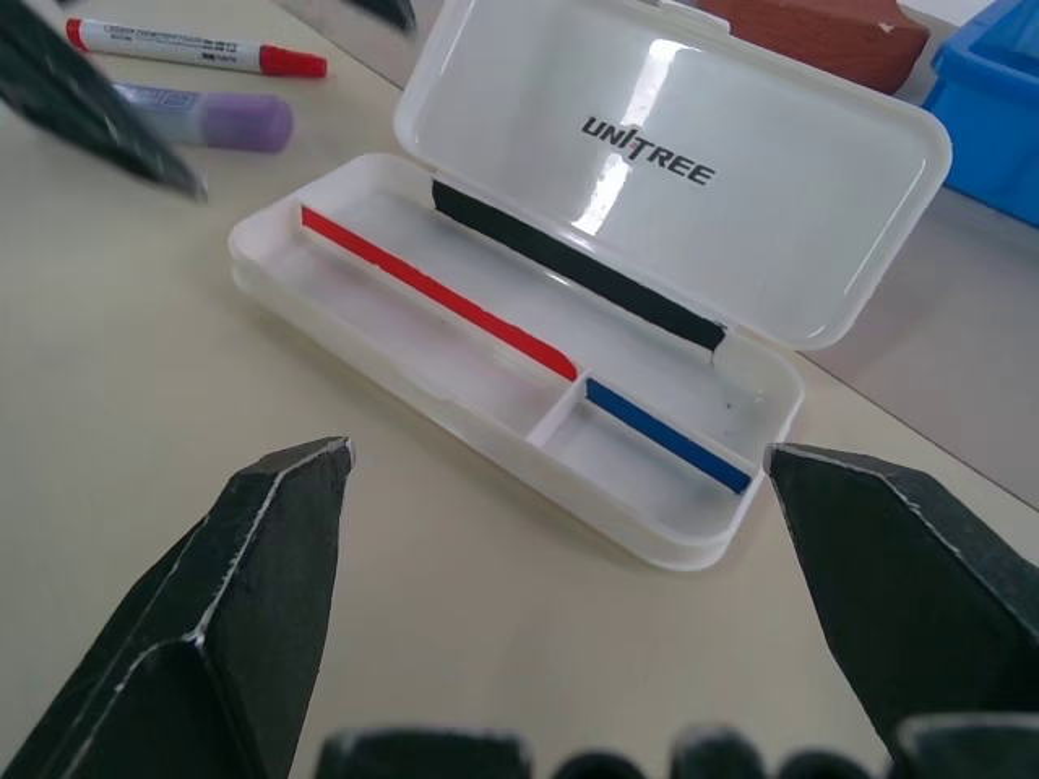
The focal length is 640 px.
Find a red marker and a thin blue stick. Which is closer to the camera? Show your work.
Red marker: at (194, 44), depth ≈ 32.6 cm
Thin blue stick: at (664, 435), depth ≈ 20.8 cm
Depths: 20.8 < 32.6
Closer: thin blue stick
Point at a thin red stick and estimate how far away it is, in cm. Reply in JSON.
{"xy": [429, 292], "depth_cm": 23.7}
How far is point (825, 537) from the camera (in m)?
0.085
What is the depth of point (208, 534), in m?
0.066
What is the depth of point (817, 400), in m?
0.234
